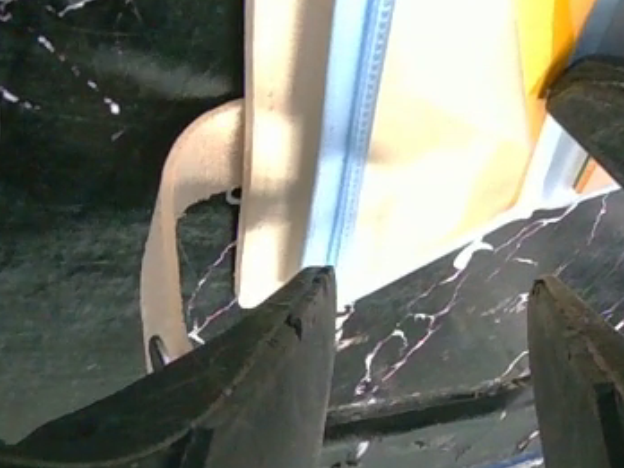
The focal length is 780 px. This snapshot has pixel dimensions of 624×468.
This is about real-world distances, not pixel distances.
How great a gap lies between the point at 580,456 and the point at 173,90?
3.25 inches

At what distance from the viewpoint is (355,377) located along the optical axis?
0.828 ft

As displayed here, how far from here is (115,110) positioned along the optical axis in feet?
0.415

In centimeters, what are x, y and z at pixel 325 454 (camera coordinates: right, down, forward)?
(0.6, 8.3, 29.9)

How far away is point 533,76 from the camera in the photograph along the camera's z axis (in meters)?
0.156

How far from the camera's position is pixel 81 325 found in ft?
0.544

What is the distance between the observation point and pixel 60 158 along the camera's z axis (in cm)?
13.0

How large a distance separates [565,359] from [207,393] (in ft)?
0.153

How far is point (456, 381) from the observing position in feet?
0.979

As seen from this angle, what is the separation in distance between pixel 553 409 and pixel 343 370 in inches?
5.24

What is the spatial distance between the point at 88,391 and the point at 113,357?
12mm

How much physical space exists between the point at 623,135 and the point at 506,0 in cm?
4.1

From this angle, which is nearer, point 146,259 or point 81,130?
point 81,130

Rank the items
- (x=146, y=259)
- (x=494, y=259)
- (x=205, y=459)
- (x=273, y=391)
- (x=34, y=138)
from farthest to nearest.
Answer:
(x=494, y=259) → (x=146, y=259) → (x=34, y=138) → (x=273, y=391) → (x=205, y=459)

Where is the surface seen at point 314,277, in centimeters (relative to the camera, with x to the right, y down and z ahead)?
(0.1, 0.7, 13.9)

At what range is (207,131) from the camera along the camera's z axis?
135mm

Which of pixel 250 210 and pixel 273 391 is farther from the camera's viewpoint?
pixel 250 210

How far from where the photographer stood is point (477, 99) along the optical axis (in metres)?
0.153

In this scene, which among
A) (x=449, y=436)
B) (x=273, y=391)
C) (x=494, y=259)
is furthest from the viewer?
(x=449, y=436)

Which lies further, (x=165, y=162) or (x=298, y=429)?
(x=165, y=162)

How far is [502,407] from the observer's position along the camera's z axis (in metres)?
0.365

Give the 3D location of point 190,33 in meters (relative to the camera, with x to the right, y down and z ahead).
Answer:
(-0.018, -0.031, 0.121)
